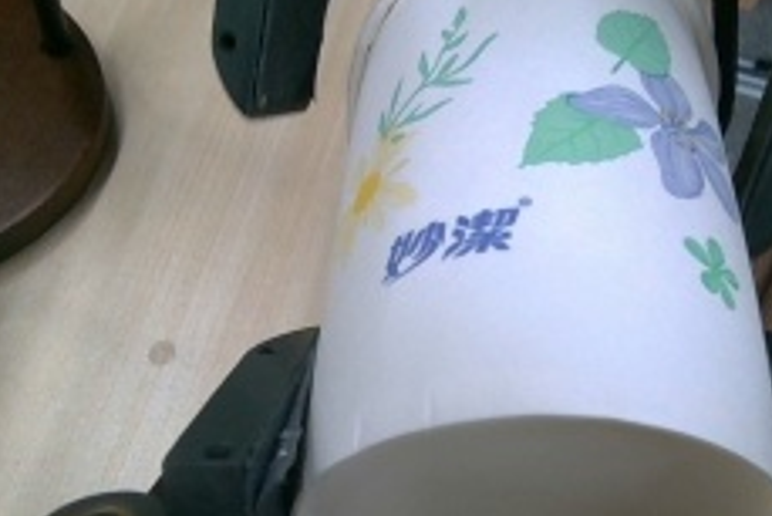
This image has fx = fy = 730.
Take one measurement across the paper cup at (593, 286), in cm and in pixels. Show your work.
Physical size ≈ 4.4 cm
Edges: (332, 286), (753, 286)
Size in pixels = 753 − 332 = 421 px
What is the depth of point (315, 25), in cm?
12.6
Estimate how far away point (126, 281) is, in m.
0.18
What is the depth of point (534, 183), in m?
0.07
